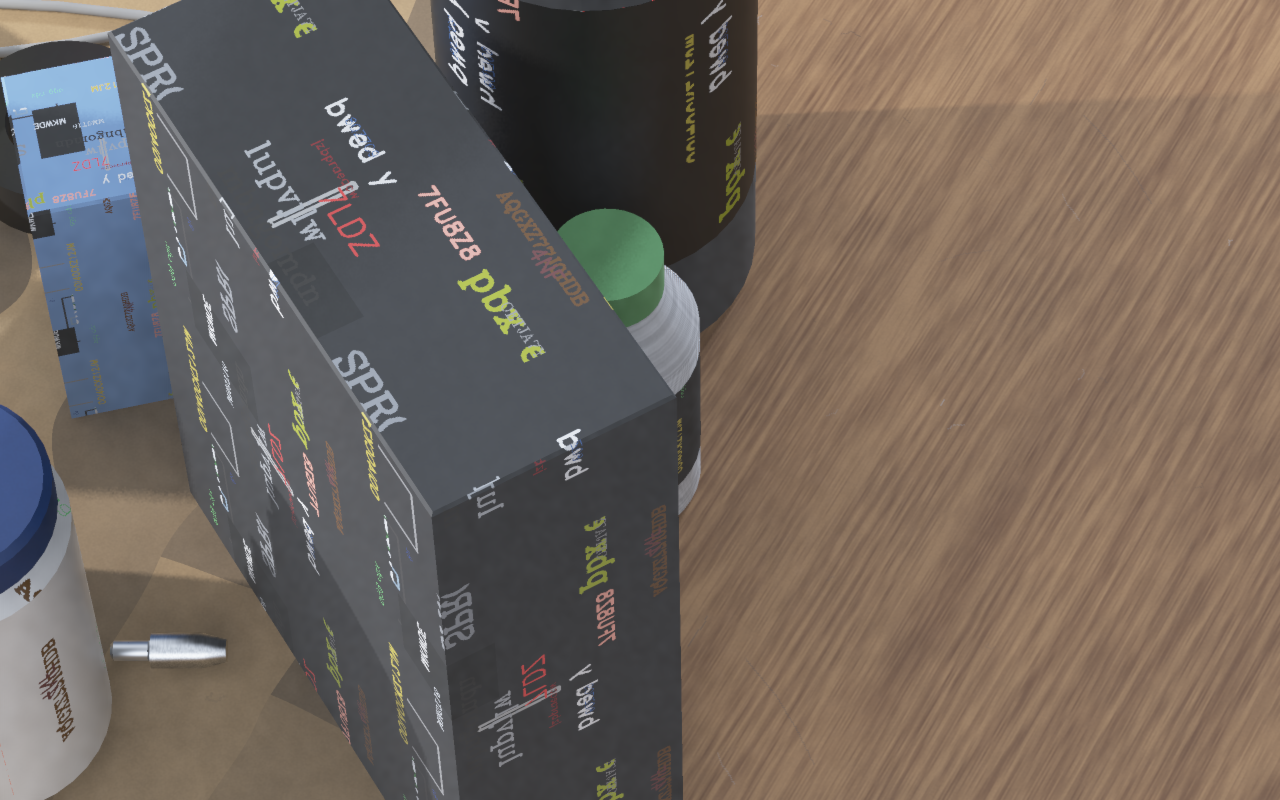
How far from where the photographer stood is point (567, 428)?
0.987 meters

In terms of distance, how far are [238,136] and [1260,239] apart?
1.176ft

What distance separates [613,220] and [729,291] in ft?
0.350

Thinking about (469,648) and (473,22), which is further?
(473,22)

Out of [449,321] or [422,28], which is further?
[422,28]

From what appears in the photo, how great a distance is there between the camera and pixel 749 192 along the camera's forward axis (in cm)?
123.1

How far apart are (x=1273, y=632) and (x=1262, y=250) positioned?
13.0 centimetres

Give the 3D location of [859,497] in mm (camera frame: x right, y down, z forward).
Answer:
(61, 27, 1217)

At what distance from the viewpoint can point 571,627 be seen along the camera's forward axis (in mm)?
1045

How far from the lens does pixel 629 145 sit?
3.819 ft

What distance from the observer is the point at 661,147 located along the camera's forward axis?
116.9 cm

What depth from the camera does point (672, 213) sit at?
1.195m

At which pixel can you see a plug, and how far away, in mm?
(173, 650), 1181 mm

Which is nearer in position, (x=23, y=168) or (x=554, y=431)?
(x=554, y=431)

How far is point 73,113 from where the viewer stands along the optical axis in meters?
1.177

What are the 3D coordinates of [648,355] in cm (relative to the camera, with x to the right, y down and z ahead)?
(0.2, -1.2, 115.1)

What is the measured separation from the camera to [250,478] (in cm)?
113.7

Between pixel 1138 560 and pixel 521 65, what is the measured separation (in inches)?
8.75
